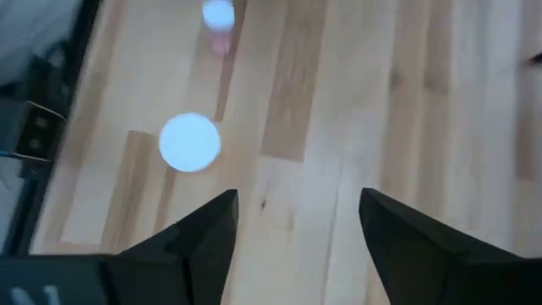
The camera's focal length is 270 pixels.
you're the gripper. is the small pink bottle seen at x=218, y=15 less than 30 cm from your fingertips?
Yes.
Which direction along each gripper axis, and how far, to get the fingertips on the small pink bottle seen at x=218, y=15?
Left: 5.9 cm; up: 8.5 cm; forward: 16.3 cm.
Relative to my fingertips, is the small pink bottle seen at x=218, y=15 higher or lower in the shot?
Higher.
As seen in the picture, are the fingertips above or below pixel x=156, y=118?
Below.
